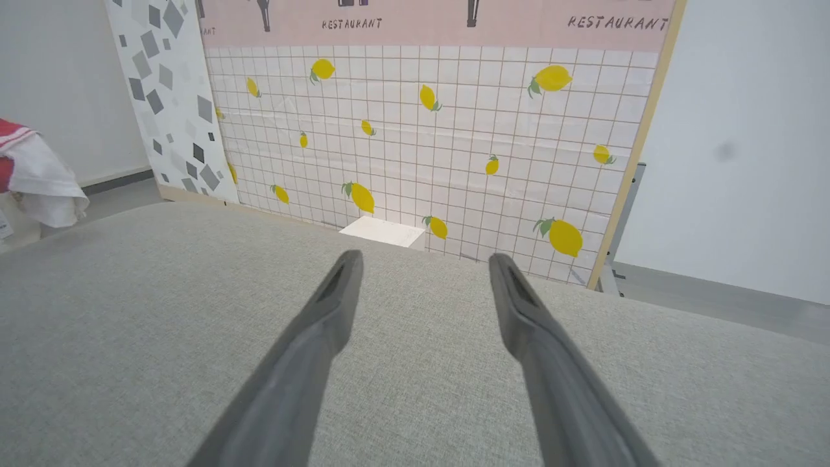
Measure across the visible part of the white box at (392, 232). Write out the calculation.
True size ≈ 23.8 cm
Opposite edges: (350, 223), (425, 240)
Size in pixels = sqrt((425 - 350)^2 + (240 - 223)^2) = 77 px
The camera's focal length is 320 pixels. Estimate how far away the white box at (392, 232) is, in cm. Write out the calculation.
Distance = focal length * true size / size in pixels = 320 * 23.8 / 77 = 98.9 cm
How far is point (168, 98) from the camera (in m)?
1.182
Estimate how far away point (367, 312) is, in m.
0.284
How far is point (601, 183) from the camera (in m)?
0.720
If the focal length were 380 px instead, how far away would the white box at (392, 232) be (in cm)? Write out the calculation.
Distance = focal length * true size / size in pixels = 380 * 23.8 / 77 = 117.5 cm
